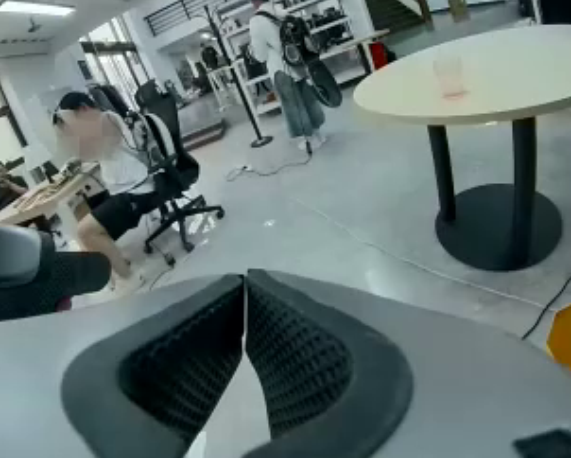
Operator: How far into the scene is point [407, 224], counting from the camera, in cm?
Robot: 151.5 centimetres.
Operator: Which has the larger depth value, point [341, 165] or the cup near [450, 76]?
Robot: Point [341, 165].
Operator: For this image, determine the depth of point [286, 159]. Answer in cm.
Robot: 270.7 centimetres.
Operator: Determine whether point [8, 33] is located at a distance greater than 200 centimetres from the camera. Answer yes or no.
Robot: Yes.
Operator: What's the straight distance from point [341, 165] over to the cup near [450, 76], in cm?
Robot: 162.8 centimetres.
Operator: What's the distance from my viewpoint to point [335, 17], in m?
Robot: 3.641 metres.
